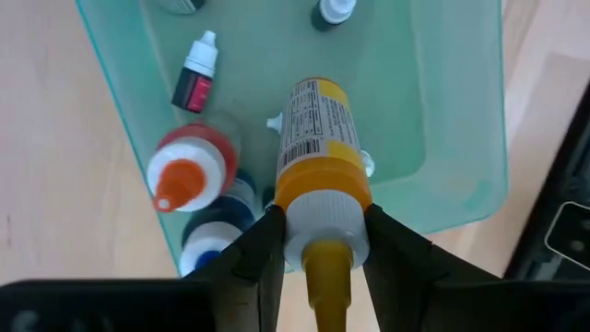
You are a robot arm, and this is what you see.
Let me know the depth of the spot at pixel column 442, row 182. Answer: 23.3 centimetres.
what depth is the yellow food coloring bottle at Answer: 11.4 centimetres.
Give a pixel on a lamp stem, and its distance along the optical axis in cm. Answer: I don't see a lamp stem.
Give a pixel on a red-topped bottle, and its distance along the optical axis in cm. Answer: column 189, row 171, 12.9 centimetres
